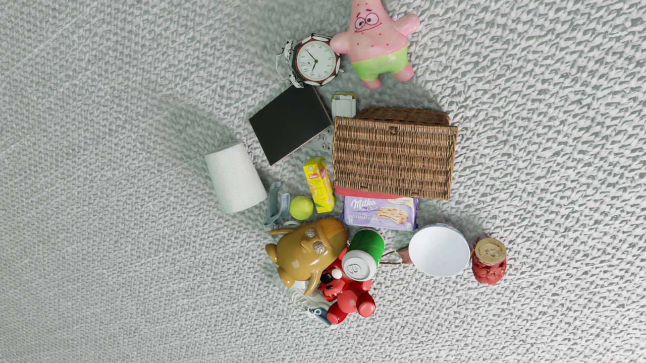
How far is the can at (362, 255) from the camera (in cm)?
119.2
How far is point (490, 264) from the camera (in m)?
1.067
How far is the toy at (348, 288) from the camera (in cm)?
128.1
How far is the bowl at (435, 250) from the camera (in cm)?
114.7
